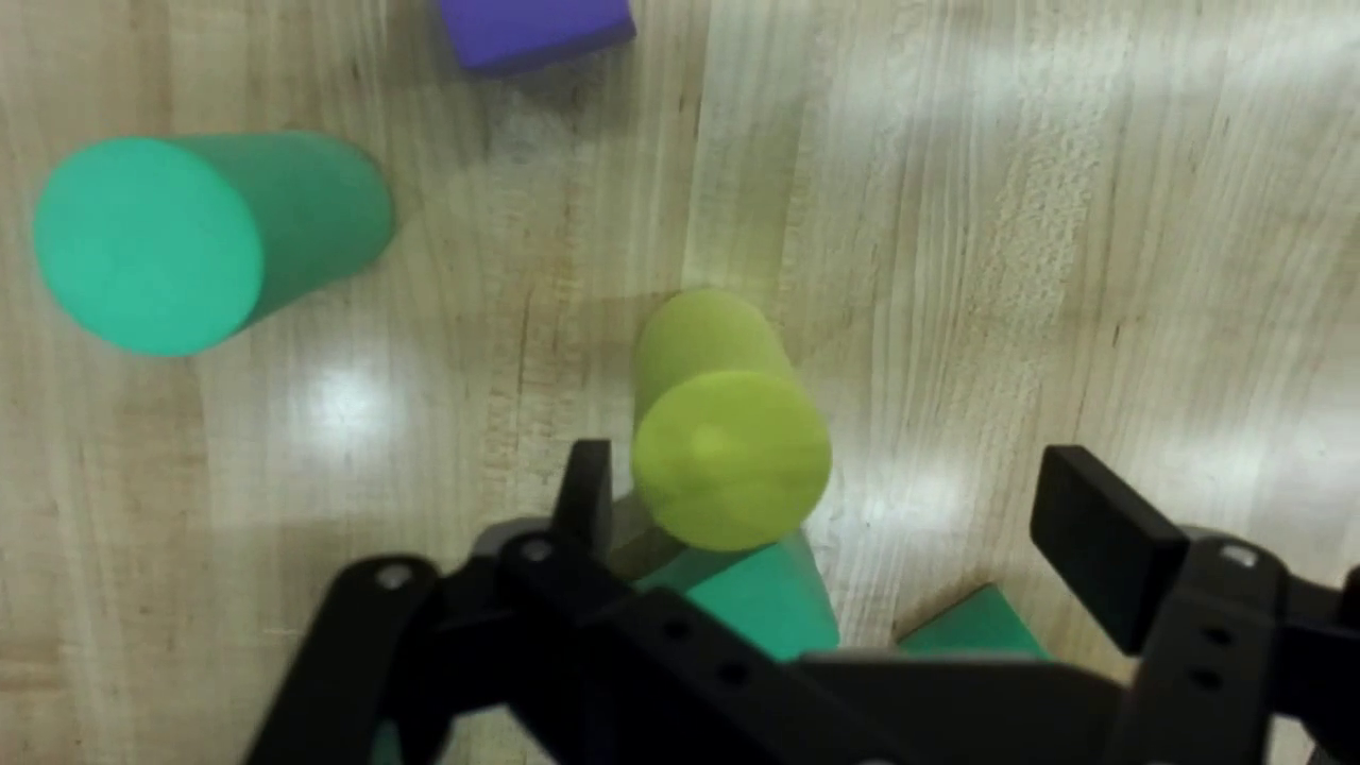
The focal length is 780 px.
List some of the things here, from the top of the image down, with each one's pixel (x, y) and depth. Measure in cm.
green cylinder: [174, 245]; 13.4 cm
yellow cylinder: [730, 452]; 14.6 cm
green block: [775, 596]; 20.2 cm

